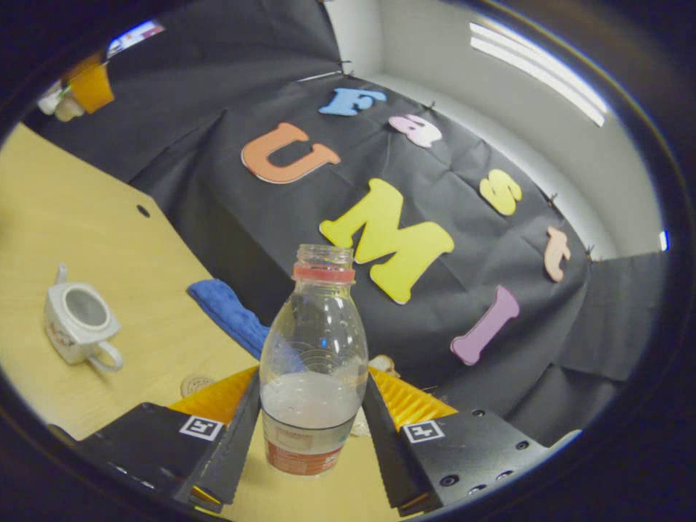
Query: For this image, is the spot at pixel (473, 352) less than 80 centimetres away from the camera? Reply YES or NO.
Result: YES
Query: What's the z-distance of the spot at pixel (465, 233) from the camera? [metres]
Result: That's 0.746 metres.
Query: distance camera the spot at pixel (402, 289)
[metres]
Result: About 0.667 metres from the camera.
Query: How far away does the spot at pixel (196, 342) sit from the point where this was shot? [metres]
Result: 0.301 metres, roughly.
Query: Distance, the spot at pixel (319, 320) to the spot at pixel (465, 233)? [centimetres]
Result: Straight line: 78.5 centimetres.
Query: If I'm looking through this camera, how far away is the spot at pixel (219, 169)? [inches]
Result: 28.7 inches.
